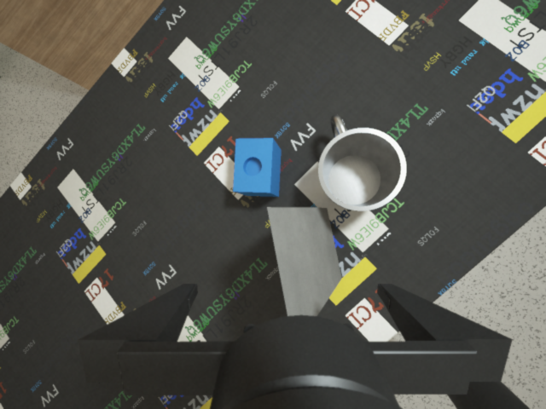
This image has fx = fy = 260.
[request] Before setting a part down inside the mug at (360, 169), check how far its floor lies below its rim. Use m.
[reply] 0.074
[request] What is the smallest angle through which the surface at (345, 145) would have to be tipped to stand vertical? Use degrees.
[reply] 4
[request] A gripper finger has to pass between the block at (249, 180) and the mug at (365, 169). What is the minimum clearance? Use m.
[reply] 0.058
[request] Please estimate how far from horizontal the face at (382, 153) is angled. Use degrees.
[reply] 85
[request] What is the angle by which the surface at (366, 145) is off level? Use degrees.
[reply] 85
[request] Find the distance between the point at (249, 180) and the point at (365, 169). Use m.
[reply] 0.155
